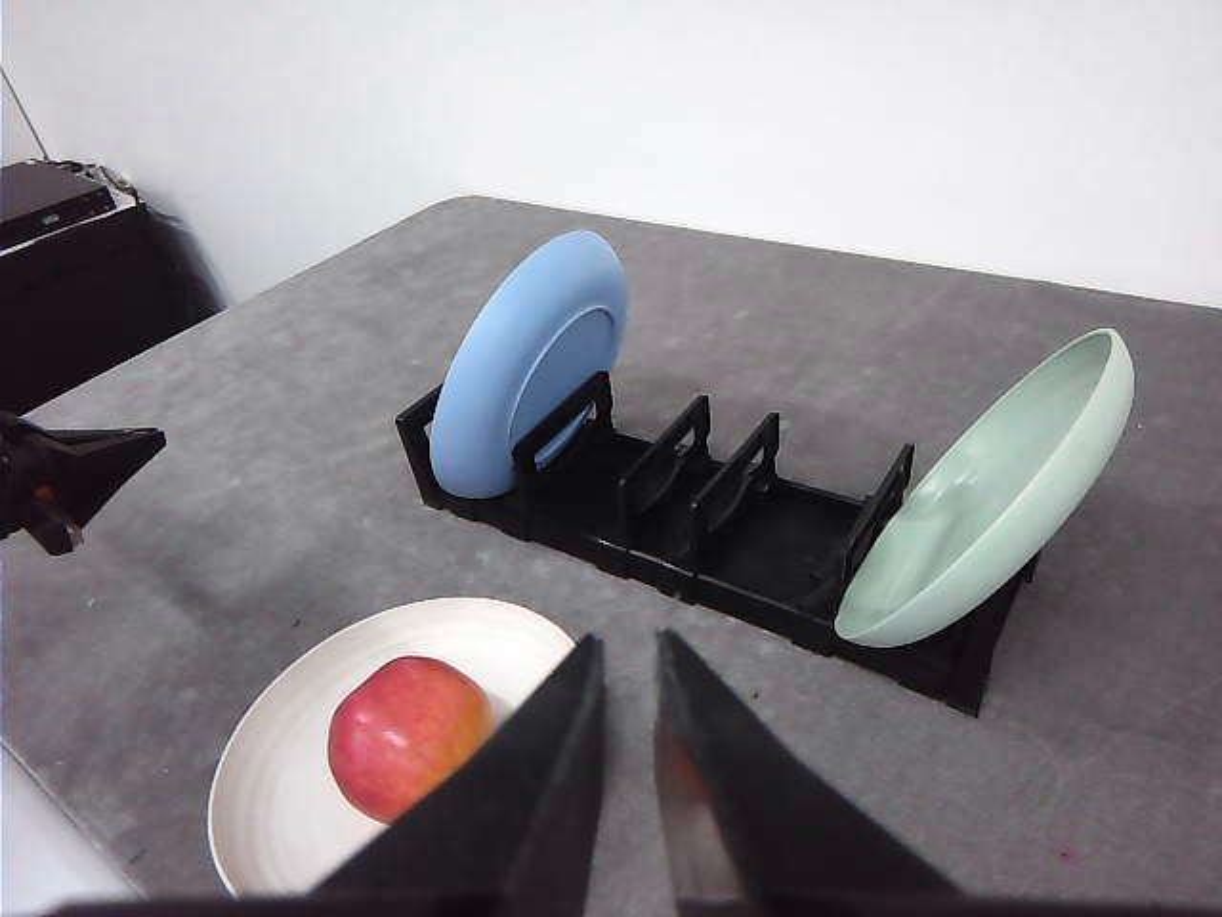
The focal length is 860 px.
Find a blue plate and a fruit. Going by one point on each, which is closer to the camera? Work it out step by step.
Blue plate: pixel (548, 329), depth ≈ 51.8 cm
Fruit: pixel (413, 721), depth ≈ 40.4 cm
Comparison: 40.4 < 51.8
Closer to the camera: fruit
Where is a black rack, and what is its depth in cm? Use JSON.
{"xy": [766, 549], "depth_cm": 55.3}
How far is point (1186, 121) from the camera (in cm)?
65.8
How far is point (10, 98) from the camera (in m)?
1.871
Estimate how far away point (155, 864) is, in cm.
43.9
